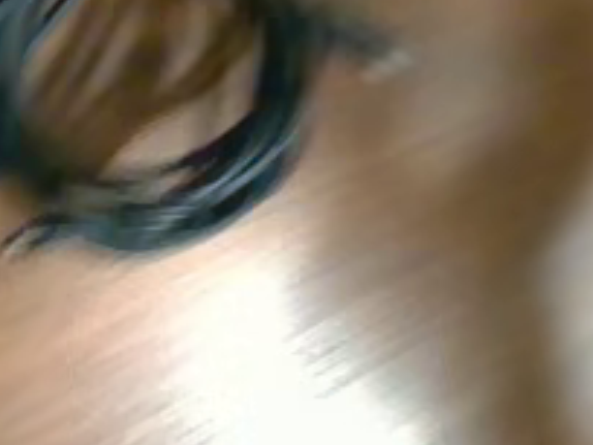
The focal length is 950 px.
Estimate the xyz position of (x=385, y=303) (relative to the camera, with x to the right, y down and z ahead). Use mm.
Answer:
(30, 28, 327)

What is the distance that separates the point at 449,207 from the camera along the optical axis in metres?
0.340

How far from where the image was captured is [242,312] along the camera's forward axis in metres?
0.292

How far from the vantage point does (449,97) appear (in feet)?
1.095

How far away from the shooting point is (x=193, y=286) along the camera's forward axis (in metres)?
0.280

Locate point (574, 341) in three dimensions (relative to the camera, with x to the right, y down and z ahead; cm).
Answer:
(11.3, 4.9, 39.2)

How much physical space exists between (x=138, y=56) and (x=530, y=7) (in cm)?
16.1

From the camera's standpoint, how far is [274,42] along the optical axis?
26.7 centimetres

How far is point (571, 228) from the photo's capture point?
0.382 metres

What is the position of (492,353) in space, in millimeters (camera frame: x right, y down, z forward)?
(74, 50, 363)

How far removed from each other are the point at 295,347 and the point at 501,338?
0.324 feet

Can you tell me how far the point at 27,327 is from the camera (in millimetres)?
250

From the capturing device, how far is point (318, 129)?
0.301m

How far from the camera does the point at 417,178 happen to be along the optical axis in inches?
12.93
